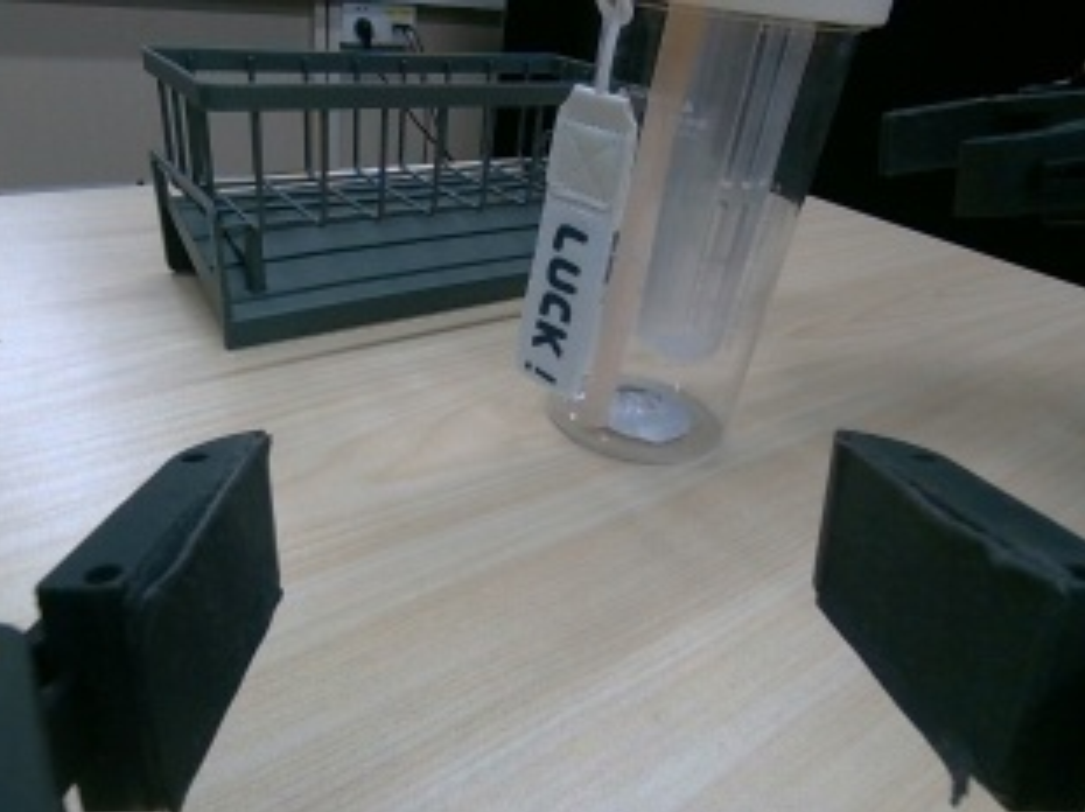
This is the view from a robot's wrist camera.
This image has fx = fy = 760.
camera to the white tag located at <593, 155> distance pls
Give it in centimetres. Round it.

approx. 23 centimetres

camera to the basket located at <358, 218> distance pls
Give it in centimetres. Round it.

approx. 40 centimetres

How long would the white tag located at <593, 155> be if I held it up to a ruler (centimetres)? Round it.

approx. 10 centimetres

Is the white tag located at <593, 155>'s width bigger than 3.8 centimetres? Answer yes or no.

no

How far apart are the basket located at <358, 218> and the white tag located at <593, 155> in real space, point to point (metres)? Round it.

approx. 0.19 metres

